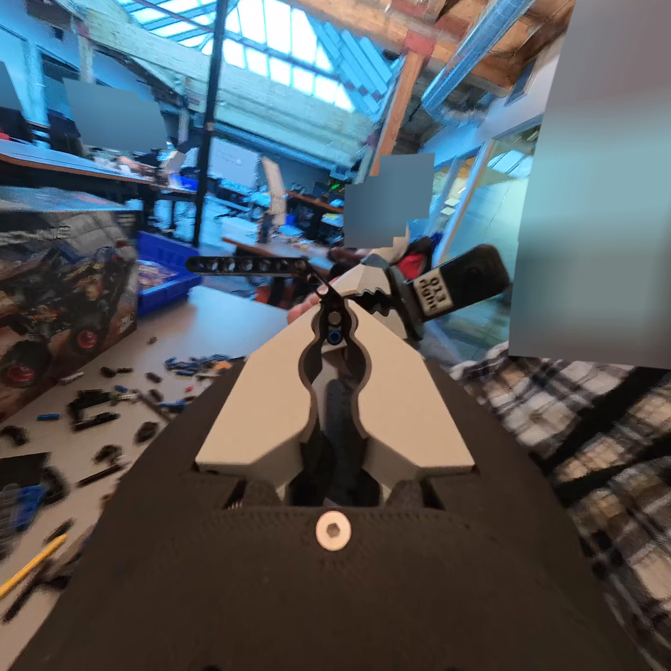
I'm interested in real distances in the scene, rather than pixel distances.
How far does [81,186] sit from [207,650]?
285.7 centimetres

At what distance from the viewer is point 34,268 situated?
26.0 centimetres

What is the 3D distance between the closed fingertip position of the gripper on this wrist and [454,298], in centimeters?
15.4

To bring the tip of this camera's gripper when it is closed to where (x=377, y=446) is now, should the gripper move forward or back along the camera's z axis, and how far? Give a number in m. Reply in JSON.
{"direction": "back", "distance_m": 0.084}

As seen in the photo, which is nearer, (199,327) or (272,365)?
(272,365)

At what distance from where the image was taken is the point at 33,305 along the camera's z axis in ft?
0.88

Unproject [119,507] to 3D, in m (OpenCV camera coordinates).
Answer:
(-0.043, 0.034, 0.056)

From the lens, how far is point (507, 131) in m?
3.24

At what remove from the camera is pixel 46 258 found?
0.27 meters

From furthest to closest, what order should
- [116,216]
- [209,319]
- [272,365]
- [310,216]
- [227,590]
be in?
[310,216], [209,319], [116,216], [272,365], [227,590]

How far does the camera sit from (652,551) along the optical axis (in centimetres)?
15.3

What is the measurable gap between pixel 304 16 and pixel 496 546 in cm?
664.0

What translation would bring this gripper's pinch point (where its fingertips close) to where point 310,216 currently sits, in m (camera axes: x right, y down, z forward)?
(-0.266, -1.274, 2.889)

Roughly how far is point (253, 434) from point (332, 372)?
0.47 m

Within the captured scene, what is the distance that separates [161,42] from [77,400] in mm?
7359

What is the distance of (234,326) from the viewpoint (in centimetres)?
58.3

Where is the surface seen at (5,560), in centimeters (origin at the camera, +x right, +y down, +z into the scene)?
(-22.1, 15.0, 18.8)

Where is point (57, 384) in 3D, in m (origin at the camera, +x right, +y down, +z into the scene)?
(-0.319, 0.056, 0.323)

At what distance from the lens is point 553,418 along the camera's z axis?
0.25m

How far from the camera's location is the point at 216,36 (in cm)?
119.3

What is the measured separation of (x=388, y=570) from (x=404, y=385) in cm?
4.8

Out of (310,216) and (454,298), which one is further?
(310,216)

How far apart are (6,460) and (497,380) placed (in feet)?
1.60

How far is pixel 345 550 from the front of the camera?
0.05 m

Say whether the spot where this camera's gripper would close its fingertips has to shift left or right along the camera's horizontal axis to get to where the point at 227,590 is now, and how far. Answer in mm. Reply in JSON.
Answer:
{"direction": "left", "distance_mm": 16}

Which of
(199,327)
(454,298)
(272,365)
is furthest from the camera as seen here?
(199,327)

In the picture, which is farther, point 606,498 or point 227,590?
point 606,498
